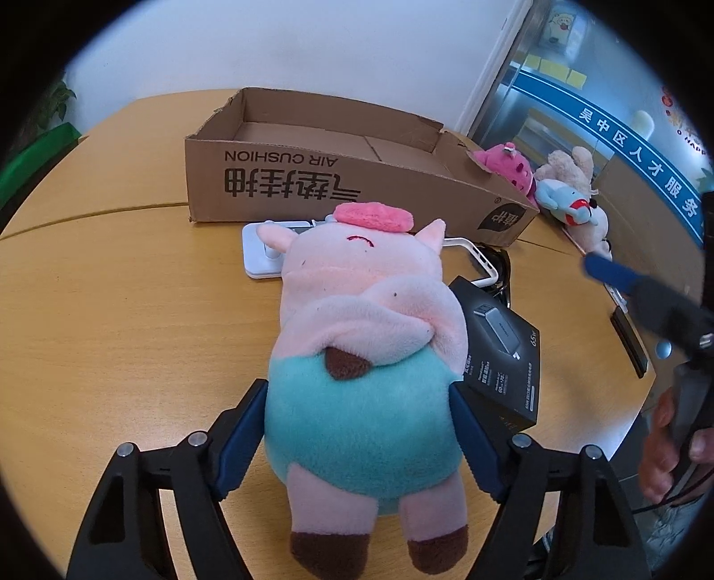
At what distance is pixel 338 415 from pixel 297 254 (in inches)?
3.36

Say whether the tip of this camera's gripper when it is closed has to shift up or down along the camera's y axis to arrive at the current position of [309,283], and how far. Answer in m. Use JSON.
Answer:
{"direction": "up", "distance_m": 0.046}

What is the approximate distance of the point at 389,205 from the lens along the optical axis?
0.27 meters

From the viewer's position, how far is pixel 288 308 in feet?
0.43

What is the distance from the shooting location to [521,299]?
32.0cm

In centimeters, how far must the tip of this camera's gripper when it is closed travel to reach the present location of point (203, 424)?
10.3

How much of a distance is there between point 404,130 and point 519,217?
0.34 meters

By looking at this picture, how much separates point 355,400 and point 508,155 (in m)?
0.69

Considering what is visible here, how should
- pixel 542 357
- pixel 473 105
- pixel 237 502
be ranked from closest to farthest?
pixel 237 502 → pixel 542 357 → pixel 473 105

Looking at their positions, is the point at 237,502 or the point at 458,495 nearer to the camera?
the point at 458,495

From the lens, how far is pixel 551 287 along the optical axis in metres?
0.38

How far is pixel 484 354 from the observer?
185 mm

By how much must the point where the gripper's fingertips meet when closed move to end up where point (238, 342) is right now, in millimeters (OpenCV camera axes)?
(-84, -11, 47)

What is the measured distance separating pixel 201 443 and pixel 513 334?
23.1 centimetres

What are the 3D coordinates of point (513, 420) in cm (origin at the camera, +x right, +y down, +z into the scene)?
(11.4, 8.3, 16.7)

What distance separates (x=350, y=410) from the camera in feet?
0.30

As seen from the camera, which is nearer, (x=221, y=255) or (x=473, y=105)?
(x=221, y=255)

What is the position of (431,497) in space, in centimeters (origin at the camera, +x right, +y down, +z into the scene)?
(2.8, 7.2, 8.4)

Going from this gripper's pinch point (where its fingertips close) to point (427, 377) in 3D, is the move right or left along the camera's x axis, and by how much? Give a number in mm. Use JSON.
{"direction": "right", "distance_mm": 27}

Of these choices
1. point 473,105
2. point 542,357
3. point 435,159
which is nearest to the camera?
point 542,357

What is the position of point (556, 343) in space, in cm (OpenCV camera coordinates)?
(26.4, 4.7, 29.5)

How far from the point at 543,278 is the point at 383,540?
43.7cm

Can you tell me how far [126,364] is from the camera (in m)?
0.14

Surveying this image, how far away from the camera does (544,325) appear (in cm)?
30.6

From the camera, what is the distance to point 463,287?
0.23 metres

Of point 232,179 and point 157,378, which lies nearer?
point 157,378

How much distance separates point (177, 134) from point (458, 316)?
544mm
